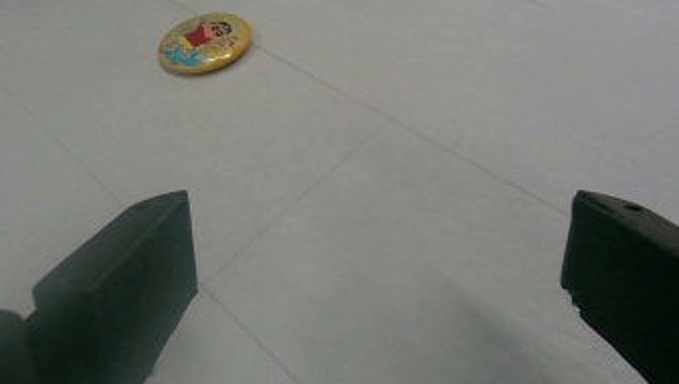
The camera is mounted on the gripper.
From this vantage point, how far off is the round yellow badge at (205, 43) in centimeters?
I'd estimate 19.8 cm.
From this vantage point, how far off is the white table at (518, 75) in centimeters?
I'd estimate 18.4 cm.
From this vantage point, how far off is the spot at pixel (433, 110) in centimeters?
I'd estimate 17.5 cm.
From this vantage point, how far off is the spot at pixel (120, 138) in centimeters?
I'd estimate 17.6 cm.
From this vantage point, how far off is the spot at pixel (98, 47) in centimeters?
I'd estimate 21.5 cm.
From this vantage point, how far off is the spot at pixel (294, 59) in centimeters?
I'd estimate 19.9 cm.
